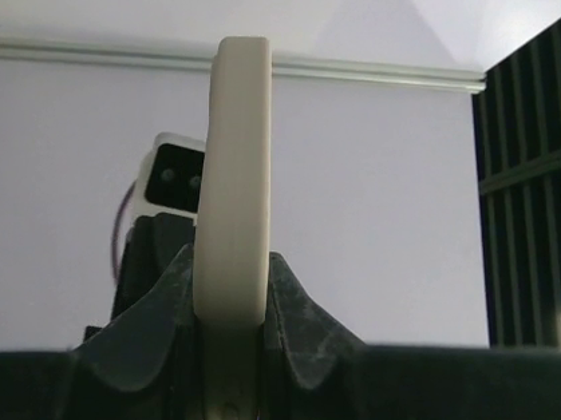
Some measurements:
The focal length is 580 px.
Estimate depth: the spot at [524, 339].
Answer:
110.6 inches
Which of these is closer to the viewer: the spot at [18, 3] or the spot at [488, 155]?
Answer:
the spot at [18, 3]
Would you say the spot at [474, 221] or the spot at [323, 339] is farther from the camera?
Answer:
the spot at [474, 221]
